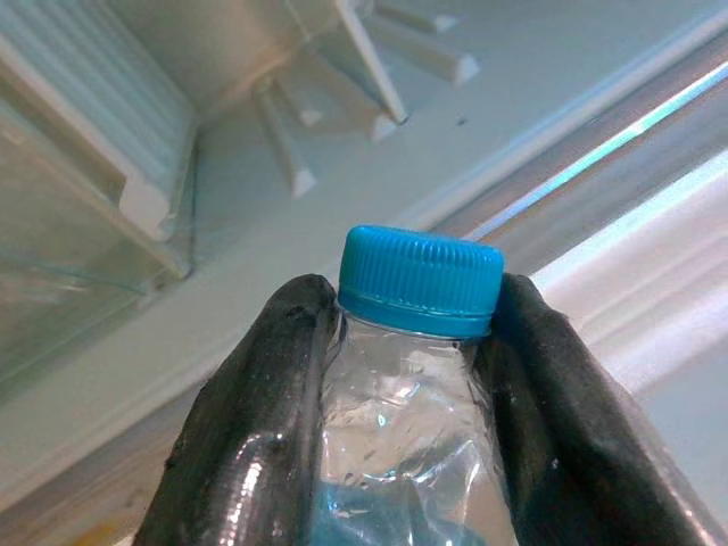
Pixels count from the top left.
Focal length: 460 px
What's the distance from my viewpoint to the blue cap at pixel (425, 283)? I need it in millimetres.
80 millimetres
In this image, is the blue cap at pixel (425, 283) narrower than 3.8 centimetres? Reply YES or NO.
YES
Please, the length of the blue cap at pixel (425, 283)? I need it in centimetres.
2.9 centimetres
